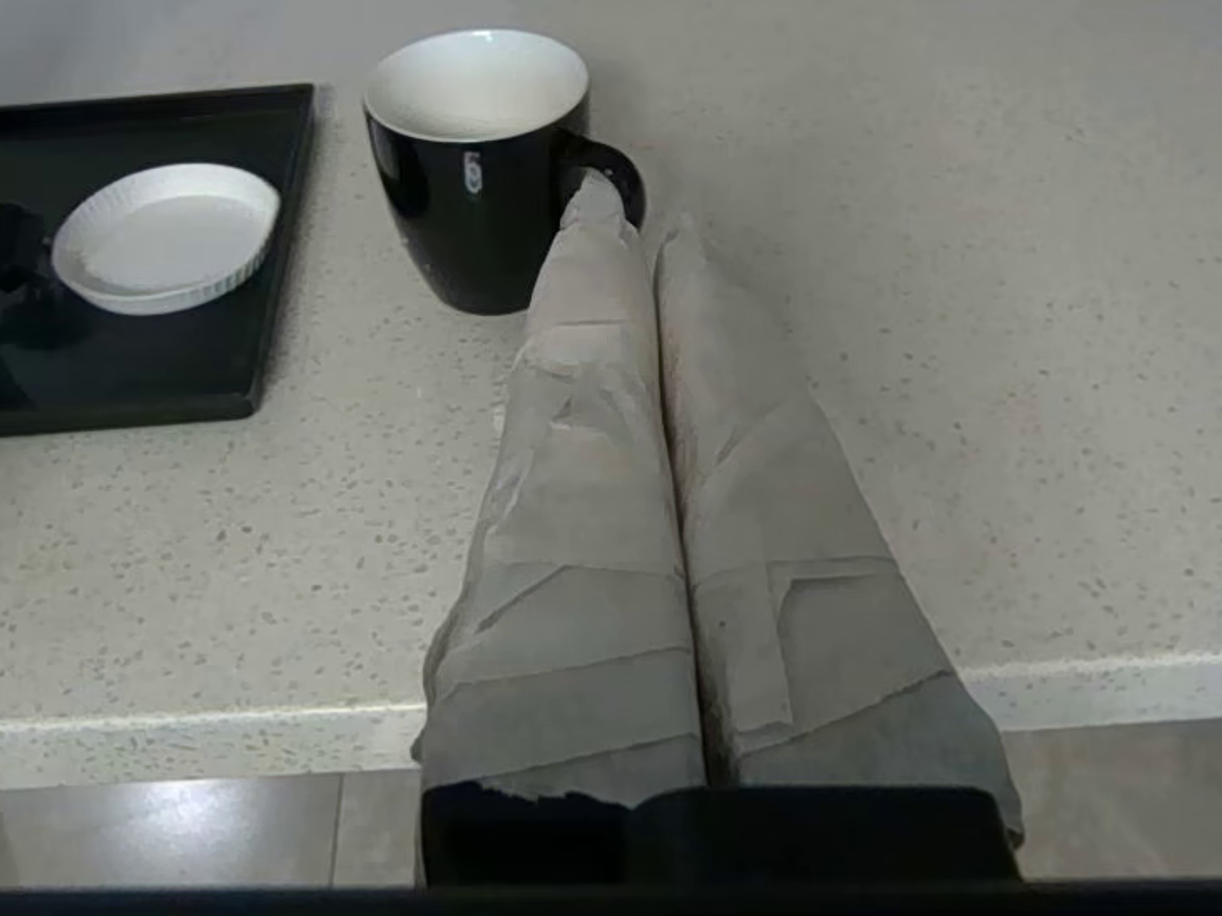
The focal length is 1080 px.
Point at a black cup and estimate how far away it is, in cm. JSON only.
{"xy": [488, 82], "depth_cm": 42.4}
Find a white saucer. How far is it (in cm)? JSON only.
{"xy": [161, 241], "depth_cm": 45.2}
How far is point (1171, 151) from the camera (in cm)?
48.6
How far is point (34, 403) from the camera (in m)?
0.391
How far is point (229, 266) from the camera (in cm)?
43.8
